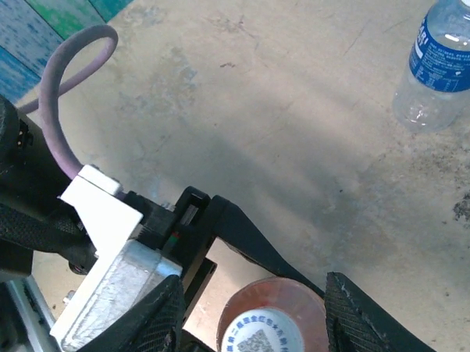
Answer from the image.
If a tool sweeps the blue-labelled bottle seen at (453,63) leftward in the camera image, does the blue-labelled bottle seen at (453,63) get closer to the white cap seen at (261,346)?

Yes

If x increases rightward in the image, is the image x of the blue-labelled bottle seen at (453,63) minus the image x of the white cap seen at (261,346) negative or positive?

Positive

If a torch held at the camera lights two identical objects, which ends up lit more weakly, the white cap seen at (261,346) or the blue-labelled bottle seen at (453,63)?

The blue-labelled bottle

